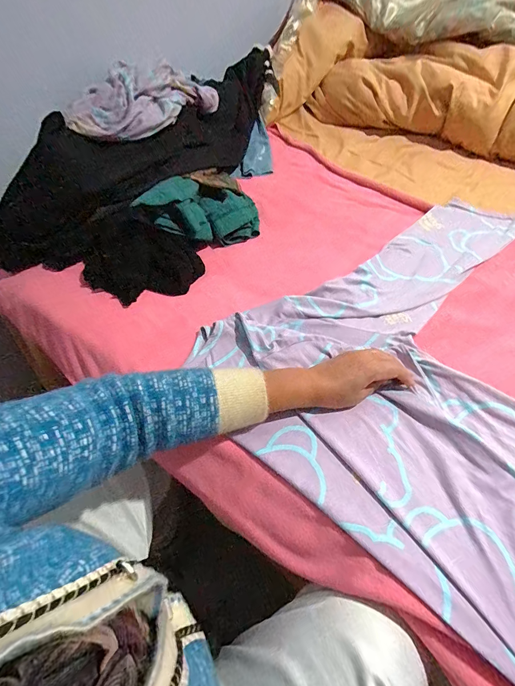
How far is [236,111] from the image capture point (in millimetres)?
788

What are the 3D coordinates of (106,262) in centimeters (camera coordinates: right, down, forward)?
(-28.2, -15.1, 62.7)

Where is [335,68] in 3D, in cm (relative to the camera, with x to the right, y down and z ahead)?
(19.8, -69.7, 85.3)

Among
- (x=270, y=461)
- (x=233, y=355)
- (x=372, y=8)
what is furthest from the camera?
(x=372, y=8)

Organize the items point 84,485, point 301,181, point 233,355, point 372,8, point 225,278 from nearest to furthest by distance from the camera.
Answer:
point 84,485 < point 233,355 < point 225,278 < point 301,181 < point 372,8

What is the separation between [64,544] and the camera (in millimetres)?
270

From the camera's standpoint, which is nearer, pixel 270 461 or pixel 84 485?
pixel 84 485

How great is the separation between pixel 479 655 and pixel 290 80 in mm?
1085

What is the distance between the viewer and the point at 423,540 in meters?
0.359

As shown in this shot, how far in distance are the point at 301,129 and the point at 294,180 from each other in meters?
0.193

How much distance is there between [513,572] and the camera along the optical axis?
348mm

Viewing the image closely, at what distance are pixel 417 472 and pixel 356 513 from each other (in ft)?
0.299

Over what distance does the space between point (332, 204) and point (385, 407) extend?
18.08 inches

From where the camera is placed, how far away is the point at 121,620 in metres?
0.235

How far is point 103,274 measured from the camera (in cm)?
64.6

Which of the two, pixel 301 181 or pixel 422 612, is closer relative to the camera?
pixel 422 612

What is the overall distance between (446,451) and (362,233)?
42.9 centimetres

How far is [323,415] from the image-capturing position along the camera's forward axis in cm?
44.8

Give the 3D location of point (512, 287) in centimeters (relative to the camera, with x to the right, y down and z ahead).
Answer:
(42.7, -9.2, 56.2)

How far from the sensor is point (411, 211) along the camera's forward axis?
704mm

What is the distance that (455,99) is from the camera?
74.6cm

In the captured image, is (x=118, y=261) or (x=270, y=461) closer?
(x=270, y=461)

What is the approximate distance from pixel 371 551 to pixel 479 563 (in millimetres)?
110
